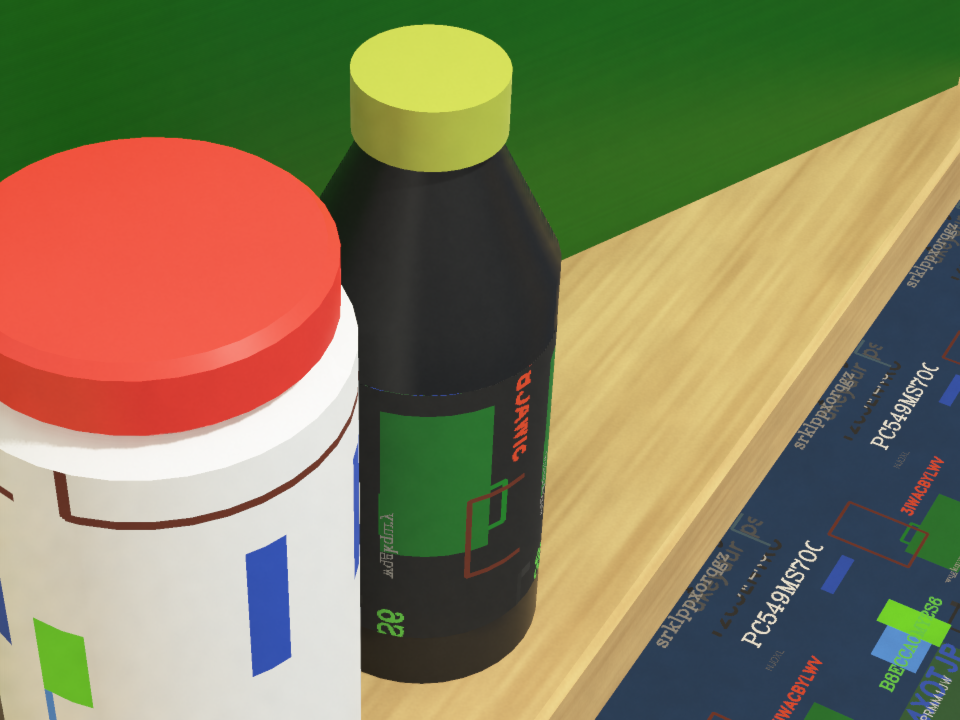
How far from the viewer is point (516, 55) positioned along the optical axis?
506 millimetres

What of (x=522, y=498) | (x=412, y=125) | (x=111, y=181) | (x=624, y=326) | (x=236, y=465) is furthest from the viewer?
(x=624, y=326)

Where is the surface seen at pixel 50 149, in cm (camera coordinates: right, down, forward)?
(-9.2, -4.5, 43.3)

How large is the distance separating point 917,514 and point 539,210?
43.80 inches

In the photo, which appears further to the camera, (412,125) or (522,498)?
(522,498)

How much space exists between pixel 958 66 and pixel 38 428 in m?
0.398

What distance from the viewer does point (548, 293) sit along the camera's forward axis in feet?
1.291

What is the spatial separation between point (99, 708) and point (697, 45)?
0.902 ft

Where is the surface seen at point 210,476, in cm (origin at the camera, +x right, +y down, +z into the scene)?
(-4.2, 1.8, 31.7)

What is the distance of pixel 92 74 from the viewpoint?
429mm

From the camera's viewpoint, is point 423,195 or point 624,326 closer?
point 423,195

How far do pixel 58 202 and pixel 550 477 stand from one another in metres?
0.192

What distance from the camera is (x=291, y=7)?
0.453m

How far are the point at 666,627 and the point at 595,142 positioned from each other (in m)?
0.863

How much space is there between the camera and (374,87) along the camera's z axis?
1.208ft

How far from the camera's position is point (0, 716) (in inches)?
16.50

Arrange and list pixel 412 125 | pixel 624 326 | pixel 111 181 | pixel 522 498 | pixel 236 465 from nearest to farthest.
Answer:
1. pixel 236 465
2. pixel 111 181
3. pixel 412 125
4. pixel 522 498
5. pixel 624 326

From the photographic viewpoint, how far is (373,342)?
1.263 feet

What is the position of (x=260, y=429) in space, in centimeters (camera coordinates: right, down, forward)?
(-3.5, 1.1, 32.0)

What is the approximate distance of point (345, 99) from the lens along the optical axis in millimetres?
479

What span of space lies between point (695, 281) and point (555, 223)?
0.042 meters

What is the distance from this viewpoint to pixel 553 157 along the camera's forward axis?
0.537m
